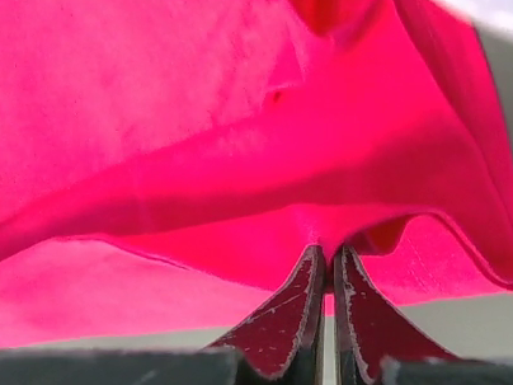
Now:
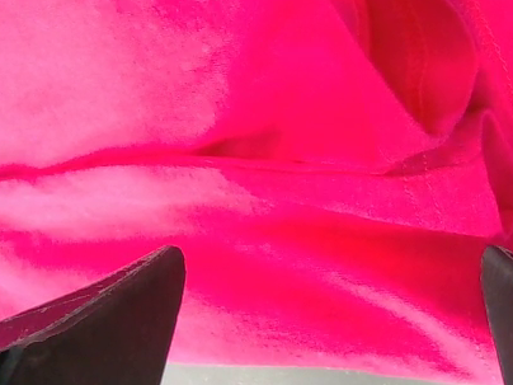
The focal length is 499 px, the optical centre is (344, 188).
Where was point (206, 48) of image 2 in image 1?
[216, 18]
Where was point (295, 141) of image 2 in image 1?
[275, 87]
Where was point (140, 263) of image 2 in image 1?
on the gripper
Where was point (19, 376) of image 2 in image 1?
on the gripper
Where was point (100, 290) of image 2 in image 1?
on the gripper
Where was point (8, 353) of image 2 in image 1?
on the gripper
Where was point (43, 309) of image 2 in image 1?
on the gripper
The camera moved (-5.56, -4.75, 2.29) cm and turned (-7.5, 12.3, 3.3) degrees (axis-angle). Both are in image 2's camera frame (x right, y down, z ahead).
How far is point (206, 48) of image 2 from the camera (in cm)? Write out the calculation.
Same point in image 1: (216, 18)
Lens distortion: small
With the camera's turn undone = (216, 18) rotated by (7.5, -12.3, -3.3) degrees = (68, -66)
Shift in x = 68 - 206 = -138 px
Pixels from centre = 68 - 344 = -276 px
Depth = (focal length * move right - pixels from centre * move ahead) / shift = (499 * (-5.56) - (-276) * 2.29) / (-138) = (-2774.44 - (-632.04)) / (-138) = -2142.4 / (-138) = 15.5 cm
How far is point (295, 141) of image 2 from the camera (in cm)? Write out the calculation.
Same point in image 1: (275, 87)
Lens distortion: small
With the camera's turn undone = (275, 87) rotated by (7.5, -12.3, -3.3) degrees = (147, 16)
Shift in x = 147 - 295 = -148 px
Pixels from centre = 147 - 344 = -197 px
Depth = (focal length * move right - pixels from centre * move ahead) / shift = (499 * (-5.56) - (-197) * 2.29) / (-148) = (-2774.44 - (-451.13)) / (-148) = -2323.31 / (-148) = 15.7 cm
